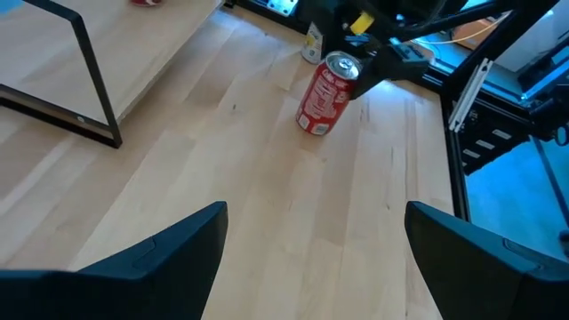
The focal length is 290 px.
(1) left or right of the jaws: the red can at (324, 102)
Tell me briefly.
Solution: Hmm, right.
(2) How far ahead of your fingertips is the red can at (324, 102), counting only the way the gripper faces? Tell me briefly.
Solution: About 31.9 cm, forward only.
